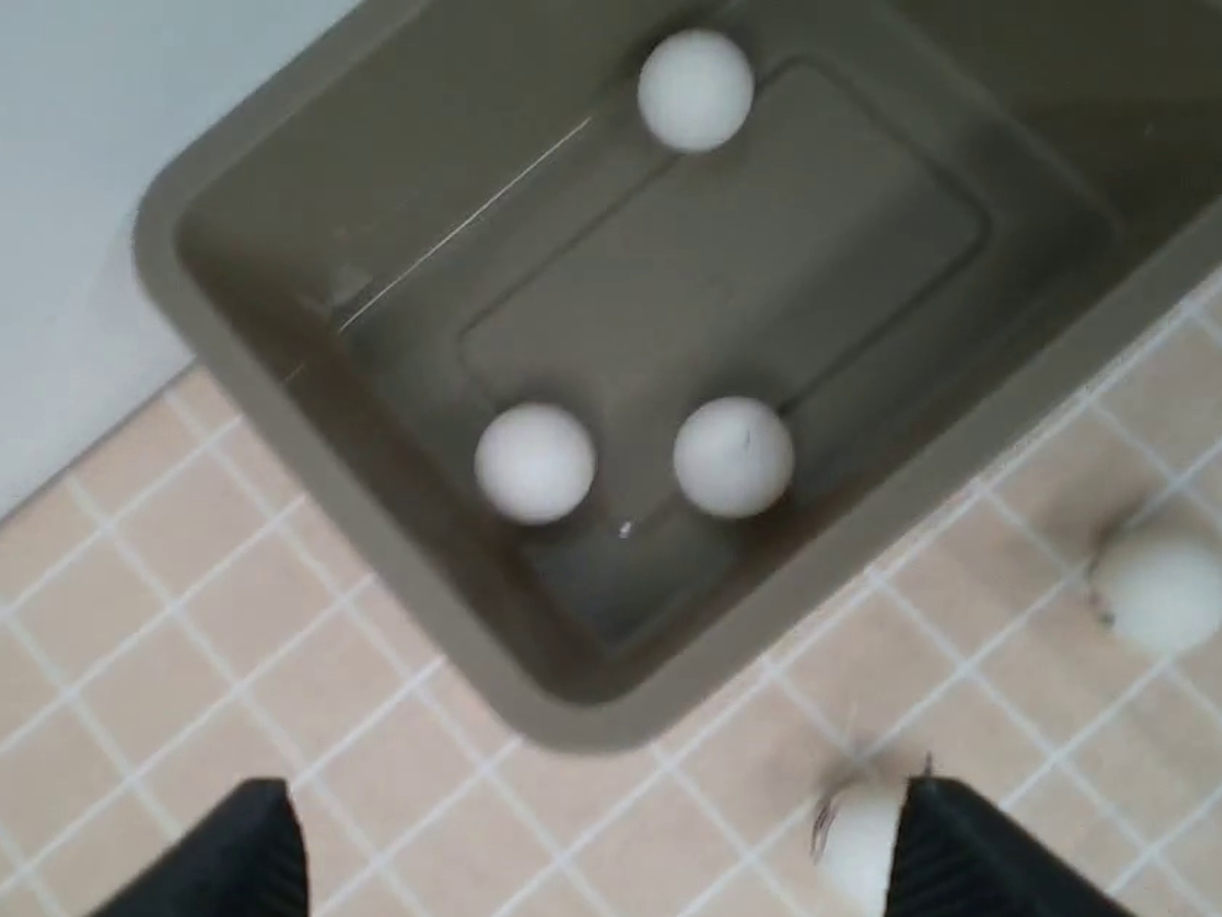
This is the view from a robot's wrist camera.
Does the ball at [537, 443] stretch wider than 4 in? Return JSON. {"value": false}
